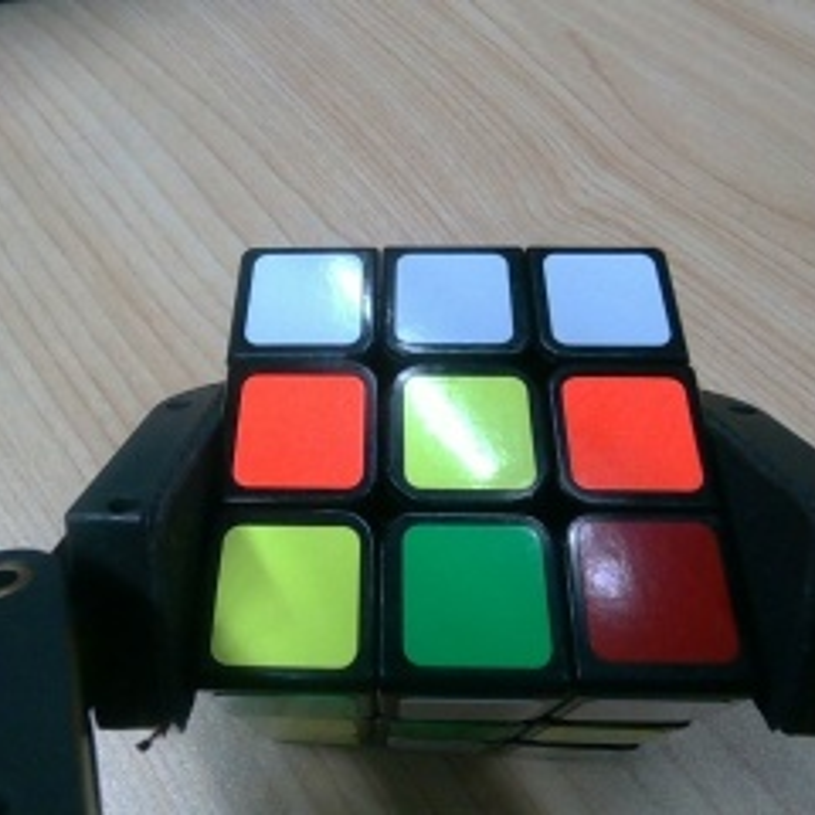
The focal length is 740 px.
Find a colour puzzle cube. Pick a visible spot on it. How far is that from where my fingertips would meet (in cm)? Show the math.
Where the fingertips would meet: pixel (433, 463), depth: about 11.2 cm
Colour puzzle cube: pixel (470, 585), depth: about 7.7 cm
Ahead = object depth - fingertip depth = 7.7 - 11.2 = -3.5 cm
Right of the fingertips: about 0.1 cm
Down from the fingertips: about 1.0 cm
Distance = sqrt(ahead^2 + right^2 + down^2) = sqrt((-3.5)^2 + 0.1^2 + 1.0^2) = 3.6 cm
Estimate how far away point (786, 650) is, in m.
0.070
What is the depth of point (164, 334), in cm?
15.9
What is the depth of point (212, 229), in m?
0.175
